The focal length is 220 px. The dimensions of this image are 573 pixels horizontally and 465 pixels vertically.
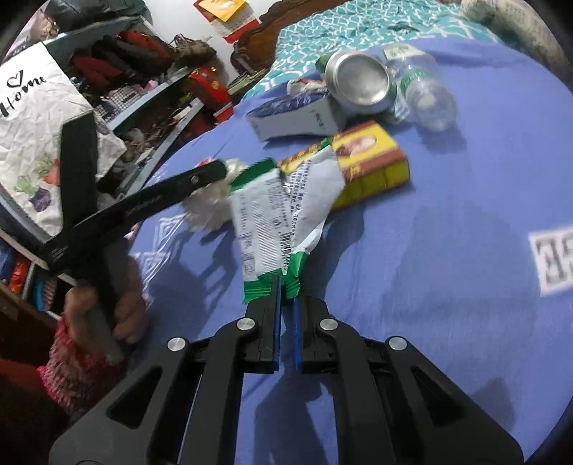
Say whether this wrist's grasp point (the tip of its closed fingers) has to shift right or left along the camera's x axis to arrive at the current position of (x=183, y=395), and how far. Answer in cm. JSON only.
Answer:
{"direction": "left", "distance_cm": 3.3}

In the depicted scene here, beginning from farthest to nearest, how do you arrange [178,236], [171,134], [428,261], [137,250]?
[171,134] > [137,250] > [178,236] > [428,261]

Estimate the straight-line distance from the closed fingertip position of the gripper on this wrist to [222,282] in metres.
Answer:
0.066

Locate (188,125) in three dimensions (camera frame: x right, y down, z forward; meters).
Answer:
(-0.807, -0.866, 1.546)

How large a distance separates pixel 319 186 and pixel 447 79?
28.2 cm

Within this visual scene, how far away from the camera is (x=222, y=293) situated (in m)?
0.162

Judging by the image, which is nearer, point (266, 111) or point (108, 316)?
point (108, 316)

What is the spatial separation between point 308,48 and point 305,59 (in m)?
0.245

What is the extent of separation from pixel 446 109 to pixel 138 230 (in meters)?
0.511

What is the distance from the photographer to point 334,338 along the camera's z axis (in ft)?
0.228

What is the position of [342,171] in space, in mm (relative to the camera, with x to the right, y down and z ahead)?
(36, -38, 134)

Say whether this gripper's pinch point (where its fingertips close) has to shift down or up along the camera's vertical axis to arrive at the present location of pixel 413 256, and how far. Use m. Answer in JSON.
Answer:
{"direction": "up", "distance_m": 0.022}

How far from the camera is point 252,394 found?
0.337 feet

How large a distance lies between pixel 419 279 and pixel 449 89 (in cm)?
25.5

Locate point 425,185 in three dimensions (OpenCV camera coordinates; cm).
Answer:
(9.4, -3.0, 12.5)

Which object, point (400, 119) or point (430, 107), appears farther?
point (400, 119)

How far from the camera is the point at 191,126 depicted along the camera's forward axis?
1.587 meters

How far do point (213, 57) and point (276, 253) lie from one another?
229.9cm

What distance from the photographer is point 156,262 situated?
0.253 metres

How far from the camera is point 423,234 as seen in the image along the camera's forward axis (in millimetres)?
108

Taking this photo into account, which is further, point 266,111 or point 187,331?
point 266,111

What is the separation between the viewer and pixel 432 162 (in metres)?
0.132

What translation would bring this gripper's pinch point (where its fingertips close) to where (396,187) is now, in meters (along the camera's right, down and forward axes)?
(0.075, -0.066, 0.007)

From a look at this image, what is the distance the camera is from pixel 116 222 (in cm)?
10.8

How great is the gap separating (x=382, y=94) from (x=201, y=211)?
191 millimetres

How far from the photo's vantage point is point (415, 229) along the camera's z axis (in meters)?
0.113

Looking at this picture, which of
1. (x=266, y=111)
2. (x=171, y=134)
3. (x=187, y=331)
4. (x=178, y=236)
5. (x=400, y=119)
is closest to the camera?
(x=187, y=331)
